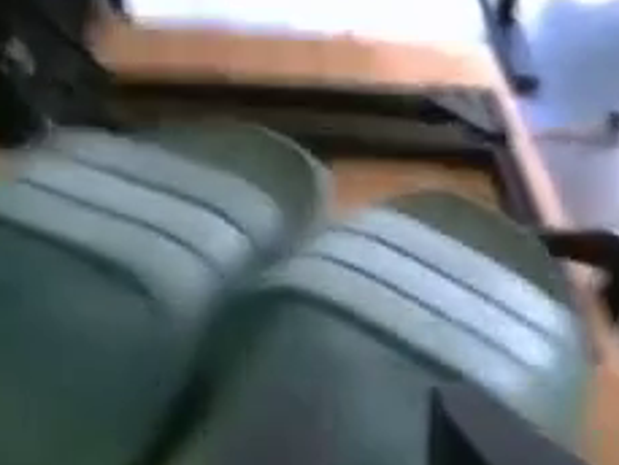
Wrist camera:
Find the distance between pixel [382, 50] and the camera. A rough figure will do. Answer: 80 centimetres or so.
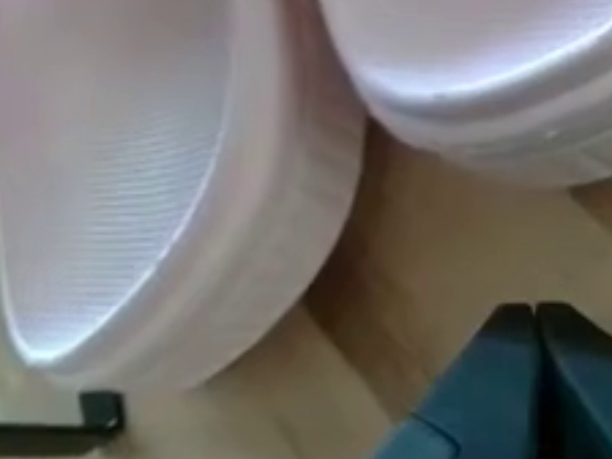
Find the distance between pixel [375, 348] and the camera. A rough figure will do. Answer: 14 centimetres or so.
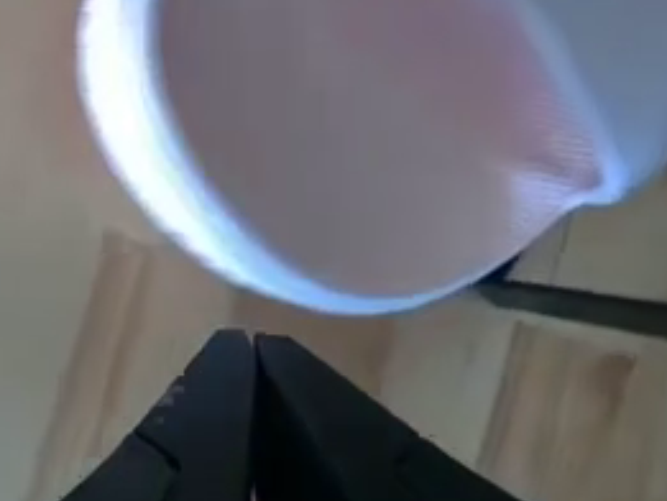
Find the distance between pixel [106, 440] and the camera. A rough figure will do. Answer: 14 centimetres or so.
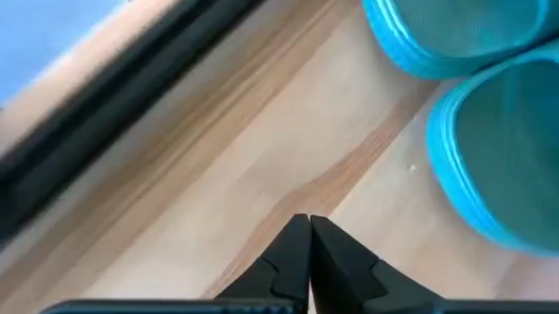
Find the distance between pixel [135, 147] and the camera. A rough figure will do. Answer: 16 centimetres or so.
